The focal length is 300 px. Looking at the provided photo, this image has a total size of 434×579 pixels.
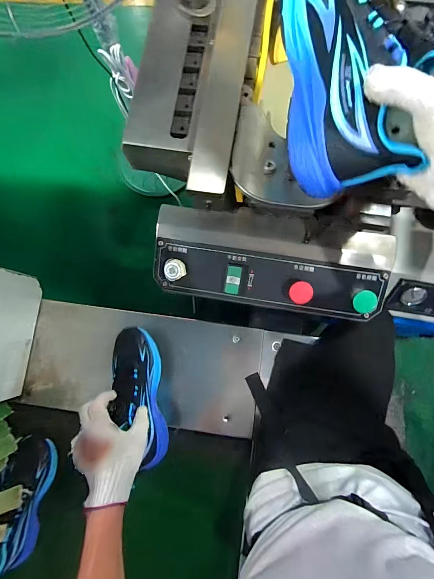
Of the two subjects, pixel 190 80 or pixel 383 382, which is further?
pixel 383 382

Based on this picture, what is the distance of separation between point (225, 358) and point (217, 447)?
191mm

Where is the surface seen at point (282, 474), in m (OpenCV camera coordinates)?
(0.112, 0.318, 0.513)

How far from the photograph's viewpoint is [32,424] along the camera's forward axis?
0.68m

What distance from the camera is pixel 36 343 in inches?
27.64

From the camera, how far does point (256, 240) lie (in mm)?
587

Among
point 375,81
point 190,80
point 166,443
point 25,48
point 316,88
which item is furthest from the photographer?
point 25,48

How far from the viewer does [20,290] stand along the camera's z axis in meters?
0.62

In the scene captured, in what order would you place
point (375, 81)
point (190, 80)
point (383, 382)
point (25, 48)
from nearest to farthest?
point (375, 81) < point (190, 80) < point (383, 382) < point (25, 48)

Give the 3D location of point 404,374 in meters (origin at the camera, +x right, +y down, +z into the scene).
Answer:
(0.826, 0.376, 1.316)

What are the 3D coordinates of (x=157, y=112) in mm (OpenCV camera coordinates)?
(-94, -282, 474)

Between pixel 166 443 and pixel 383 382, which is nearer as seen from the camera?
pixel 166 443

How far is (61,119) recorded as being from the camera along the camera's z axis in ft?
4.97

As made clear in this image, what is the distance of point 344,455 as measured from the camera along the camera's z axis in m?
0.55

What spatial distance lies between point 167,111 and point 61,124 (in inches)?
54.57

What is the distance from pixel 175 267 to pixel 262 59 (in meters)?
0.38

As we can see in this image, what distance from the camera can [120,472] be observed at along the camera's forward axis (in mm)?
445

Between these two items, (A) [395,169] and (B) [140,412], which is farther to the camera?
(B) [140,412]

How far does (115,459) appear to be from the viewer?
451 millimetres

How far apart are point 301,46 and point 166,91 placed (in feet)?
0.84

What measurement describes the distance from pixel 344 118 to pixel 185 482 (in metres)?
0.69

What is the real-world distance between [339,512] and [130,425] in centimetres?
33.1

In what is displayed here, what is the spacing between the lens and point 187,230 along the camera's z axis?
56.4 cm
